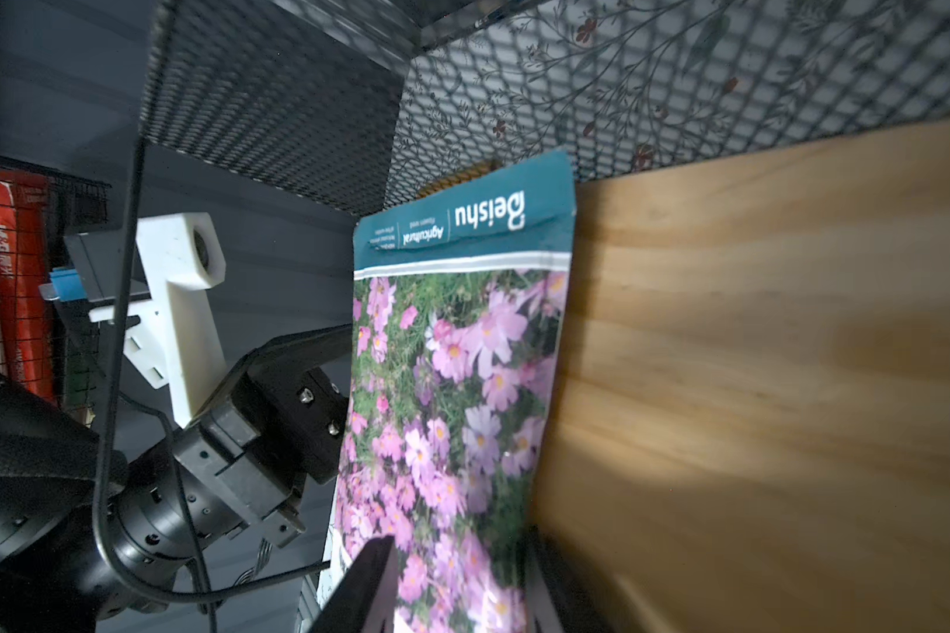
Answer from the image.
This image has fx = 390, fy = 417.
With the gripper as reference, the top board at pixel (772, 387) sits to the right.
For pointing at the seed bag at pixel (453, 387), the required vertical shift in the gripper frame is up.
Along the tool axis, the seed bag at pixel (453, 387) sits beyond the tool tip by 2.4 cm.
